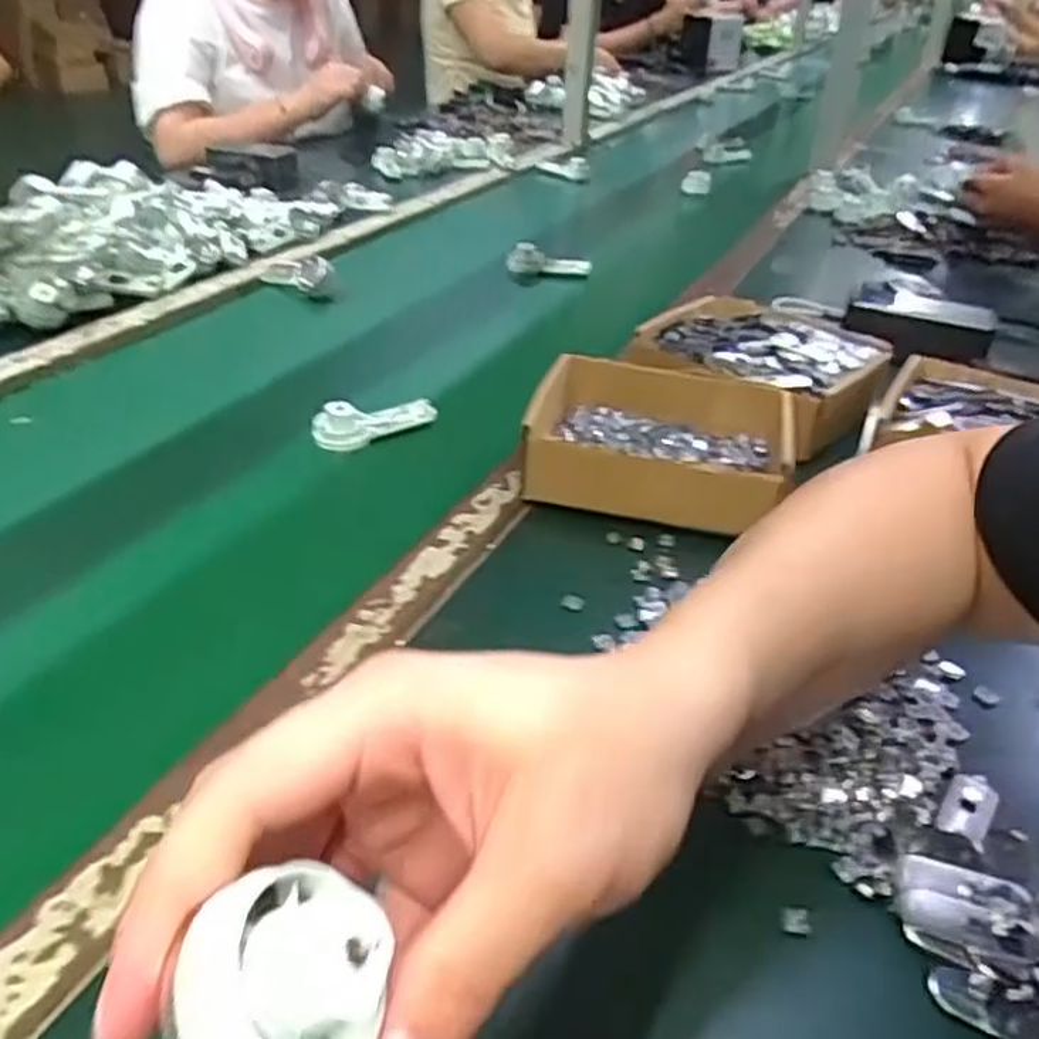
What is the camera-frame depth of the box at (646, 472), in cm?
59.0
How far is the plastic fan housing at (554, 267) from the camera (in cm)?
97.0
